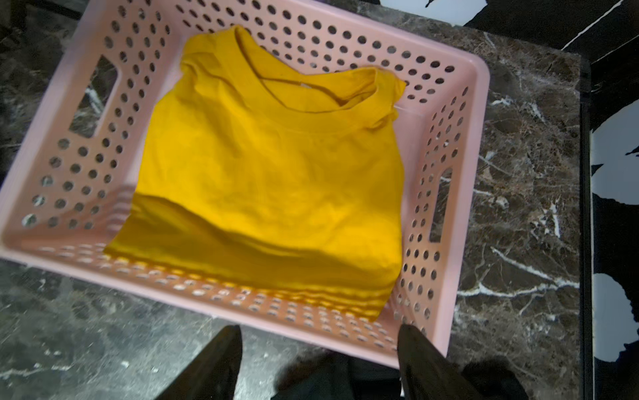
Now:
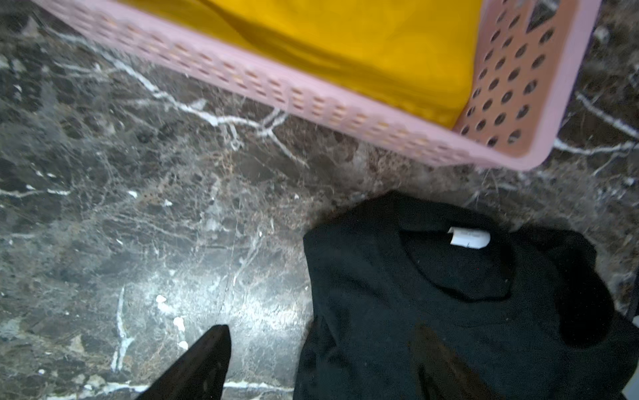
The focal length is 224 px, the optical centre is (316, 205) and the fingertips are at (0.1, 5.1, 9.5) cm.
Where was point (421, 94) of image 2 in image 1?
[361, 270]
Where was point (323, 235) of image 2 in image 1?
[289, 391]
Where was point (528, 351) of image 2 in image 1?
out of view
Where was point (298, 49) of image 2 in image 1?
[264, 246]
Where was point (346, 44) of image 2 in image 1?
[301, 238]
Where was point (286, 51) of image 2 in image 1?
[255, 249]
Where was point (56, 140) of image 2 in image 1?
[65, 322]
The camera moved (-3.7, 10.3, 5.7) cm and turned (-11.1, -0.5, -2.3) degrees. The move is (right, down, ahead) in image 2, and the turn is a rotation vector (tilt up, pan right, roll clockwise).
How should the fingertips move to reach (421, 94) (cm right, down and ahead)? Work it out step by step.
In image 1: (361, 270)
Lens distortion: small, but non-square pixels can throw off triangulation
Depth ~ 17.9 cm
Right of the camera ~ 8.4 cm
Down from the camera ~ -8.3 cm
From the fingertips = (right, down, depth) - fingertips = (8.4, -8.3, 17.9) - (0.1, 5.1, 9.5) = (8.3, -13.4, 8.4) cm
If I closed now, would that point be between the fingertips? no
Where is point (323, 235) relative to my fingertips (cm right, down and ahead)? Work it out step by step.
In image 1: (289, 391)
Lens distortion: small, but non-square pixels can throw off triangulation
Depth ~ 18.7 cm
Right of the camera = (x - centre x) * depth / focal length = (323 - 316) * 18.7 / 224 = 0.6 cm
Down from the camera = (y - centre y) * depth / focal length = (235 - 205) * 18.7 / 224 = 2.5 cm
From the fingertips = (right, down, depth) - fingertips = (0.6, 2.5, 18.7) - (0.1, 5.1, 9.5) = (0.5, -2.6, 9.2) cm
If I closed now, would that point be between the fingertips? no
